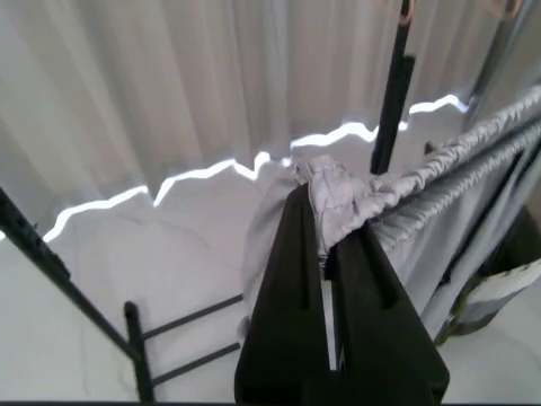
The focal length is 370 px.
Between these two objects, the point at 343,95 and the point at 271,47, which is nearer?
the point at 271,47

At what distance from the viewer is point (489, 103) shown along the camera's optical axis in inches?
62.88

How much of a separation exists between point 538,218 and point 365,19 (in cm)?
90.3

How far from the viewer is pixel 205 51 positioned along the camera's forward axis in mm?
1227

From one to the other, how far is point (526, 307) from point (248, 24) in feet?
4.16

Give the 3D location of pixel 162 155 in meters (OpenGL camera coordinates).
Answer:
(-0.412, 0.186, -1.432)

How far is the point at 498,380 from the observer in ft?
3.16

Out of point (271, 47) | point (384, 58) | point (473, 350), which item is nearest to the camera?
point (473, 350)

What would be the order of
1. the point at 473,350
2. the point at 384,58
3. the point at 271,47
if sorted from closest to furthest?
the point at 473,350
the point at 271,47
the point at 384,58

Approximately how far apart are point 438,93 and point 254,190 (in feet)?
3.38

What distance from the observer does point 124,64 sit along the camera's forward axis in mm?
1158

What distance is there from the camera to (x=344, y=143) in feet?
5.46

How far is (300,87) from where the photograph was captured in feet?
4.70

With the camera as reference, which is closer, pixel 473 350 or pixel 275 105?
pixel 473 350

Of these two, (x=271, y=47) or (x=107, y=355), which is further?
(x=271, y=47)

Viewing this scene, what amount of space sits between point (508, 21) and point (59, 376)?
203.1 centimetres

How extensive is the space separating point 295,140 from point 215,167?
370 mm

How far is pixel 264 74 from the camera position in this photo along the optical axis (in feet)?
4.35

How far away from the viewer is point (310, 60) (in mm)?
1361

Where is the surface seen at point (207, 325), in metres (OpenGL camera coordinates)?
(-0.187, -0.372, -1.117)

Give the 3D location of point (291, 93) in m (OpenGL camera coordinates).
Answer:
(0.084, 0.427, -1.417)

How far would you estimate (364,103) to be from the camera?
5.294 ft

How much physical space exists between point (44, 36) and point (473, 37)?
1625 millimetres
